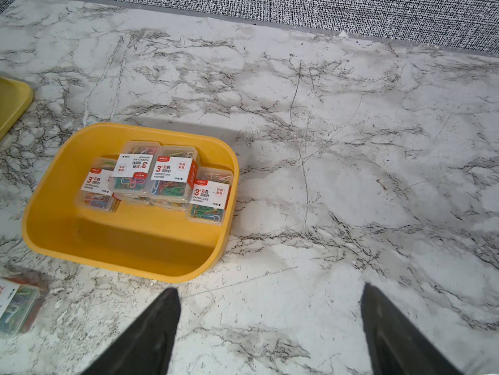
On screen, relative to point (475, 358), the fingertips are higher.
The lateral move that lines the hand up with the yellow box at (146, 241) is 17.1 centimeters to the left.
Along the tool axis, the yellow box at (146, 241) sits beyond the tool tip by 18.8 centimeters.
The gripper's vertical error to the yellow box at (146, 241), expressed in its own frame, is 14.5 centimeters down.
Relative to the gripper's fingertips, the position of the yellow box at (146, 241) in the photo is higher.
